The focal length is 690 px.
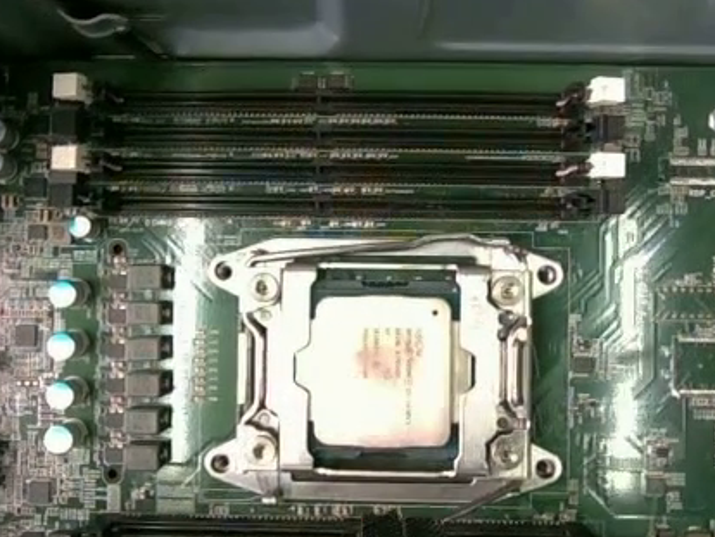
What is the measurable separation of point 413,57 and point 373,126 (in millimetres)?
25

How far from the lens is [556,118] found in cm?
19.9

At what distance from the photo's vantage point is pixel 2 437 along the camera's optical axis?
20.0cm

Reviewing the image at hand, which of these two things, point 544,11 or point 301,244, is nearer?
point 544,11

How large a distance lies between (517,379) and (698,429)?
0.057 meters

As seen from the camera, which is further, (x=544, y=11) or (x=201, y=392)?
(x=201, y=392)

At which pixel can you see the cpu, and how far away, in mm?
(377, 366), 191 mm

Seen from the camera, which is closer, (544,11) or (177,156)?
(544,11)

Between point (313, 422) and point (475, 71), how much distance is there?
0.112 m

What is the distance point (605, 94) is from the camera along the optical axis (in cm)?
18.3

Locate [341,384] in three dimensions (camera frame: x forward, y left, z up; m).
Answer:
(0.192, 0.005, -0.033)

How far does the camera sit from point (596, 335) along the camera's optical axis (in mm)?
198

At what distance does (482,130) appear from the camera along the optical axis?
0.198 metres

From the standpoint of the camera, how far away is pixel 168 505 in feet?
0.652

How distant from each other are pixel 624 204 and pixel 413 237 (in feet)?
0.191

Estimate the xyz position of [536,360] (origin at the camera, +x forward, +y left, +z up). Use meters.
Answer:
(0.198, -0.052, -0.027)

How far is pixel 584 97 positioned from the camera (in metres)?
0.187

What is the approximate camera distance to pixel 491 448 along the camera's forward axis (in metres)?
0.191
